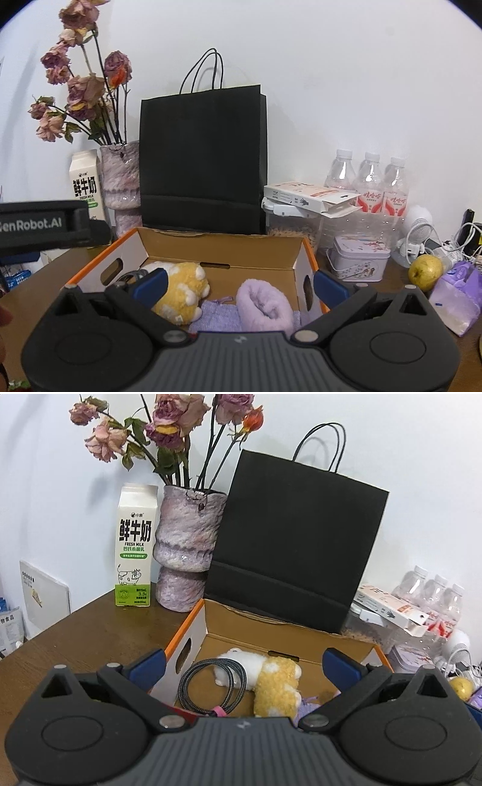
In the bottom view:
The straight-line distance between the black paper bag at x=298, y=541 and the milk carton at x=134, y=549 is 28.9 centimetres.
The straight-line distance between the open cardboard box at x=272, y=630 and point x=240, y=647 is 6.5 centimetres.
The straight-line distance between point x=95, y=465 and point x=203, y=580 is 48.7 centimetres.
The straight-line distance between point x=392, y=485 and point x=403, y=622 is 27.7 centimetres.
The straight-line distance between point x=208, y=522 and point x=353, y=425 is 36.0 centimetres.
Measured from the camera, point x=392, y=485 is 39.7 centimetres away.
